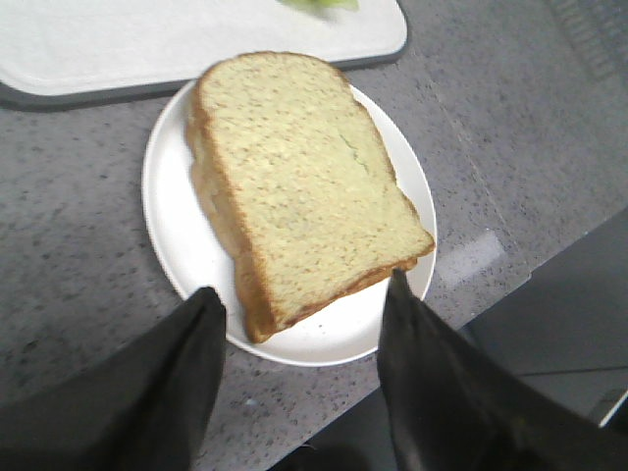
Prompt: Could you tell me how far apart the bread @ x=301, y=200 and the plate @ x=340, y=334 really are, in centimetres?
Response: 8 cm

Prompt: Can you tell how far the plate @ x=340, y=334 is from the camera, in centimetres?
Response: 27 cm

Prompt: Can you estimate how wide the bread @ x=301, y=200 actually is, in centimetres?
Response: 11 cm

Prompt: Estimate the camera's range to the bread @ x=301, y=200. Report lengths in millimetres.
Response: 242 mm

